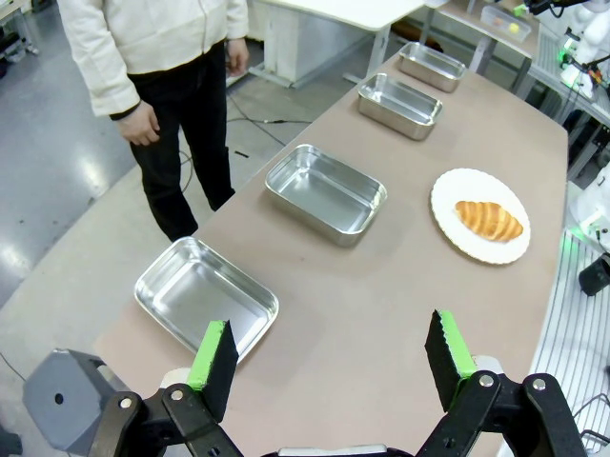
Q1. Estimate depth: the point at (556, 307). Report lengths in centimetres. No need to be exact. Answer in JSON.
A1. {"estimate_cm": 68}

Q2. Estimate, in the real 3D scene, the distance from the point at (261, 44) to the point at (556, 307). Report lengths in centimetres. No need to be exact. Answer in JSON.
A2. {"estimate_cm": 274}

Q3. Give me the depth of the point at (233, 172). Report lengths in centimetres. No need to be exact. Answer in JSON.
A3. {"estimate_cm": 180}

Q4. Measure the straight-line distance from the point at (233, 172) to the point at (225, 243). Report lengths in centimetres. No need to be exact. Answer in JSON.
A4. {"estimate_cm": 132}

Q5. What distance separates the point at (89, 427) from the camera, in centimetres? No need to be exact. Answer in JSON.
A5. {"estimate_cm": 69}

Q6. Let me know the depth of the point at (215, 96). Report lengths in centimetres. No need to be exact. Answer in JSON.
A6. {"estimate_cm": 100}

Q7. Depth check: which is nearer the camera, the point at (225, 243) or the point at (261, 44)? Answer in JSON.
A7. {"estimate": "point at (225, 243)"}

